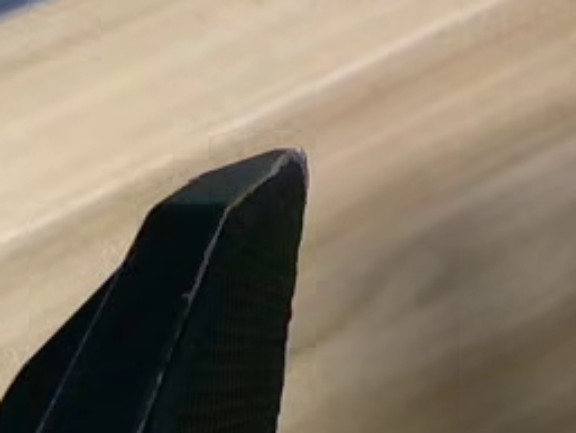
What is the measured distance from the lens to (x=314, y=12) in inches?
10.91

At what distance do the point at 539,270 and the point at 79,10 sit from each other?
192mm

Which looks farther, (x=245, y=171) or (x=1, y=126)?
(x=1, y=126)

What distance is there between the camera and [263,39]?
0.276 metres

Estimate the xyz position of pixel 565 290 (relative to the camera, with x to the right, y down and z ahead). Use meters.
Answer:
(0.062, 0.017, 0.194)

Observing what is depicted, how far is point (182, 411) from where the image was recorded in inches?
2.78

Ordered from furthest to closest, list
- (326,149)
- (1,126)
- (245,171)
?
1. (1,126)
2. (326,149)
3. (245,171)

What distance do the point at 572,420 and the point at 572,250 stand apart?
1.61 inches

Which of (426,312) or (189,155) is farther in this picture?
(189,155)

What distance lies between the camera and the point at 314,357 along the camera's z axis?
7.97 inches

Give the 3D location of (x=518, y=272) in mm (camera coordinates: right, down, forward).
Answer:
(53, 13, 200)

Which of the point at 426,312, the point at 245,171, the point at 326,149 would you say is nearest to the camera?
the point at 245,171

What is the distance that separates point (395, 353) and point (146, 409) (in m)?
0.135

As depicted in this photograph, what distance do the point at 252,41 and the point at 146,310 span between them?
0.695 ft

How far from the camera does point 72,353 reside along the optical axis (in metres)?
0.073

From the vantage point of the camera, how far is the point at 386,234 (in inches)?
8.55

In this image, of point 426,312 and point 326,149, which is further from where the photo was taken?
point 326,149

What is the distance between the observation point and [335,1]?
0.911 feet

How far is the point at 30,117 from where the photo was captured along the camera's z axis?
28.1cm

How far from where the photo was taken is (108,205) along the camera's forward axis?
24.8 cm

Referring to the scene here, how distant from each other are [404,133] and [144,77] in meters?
0.089

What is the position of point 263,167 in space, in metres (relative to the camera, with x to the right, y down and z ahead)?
(-0.002, -0.005, 0.098)
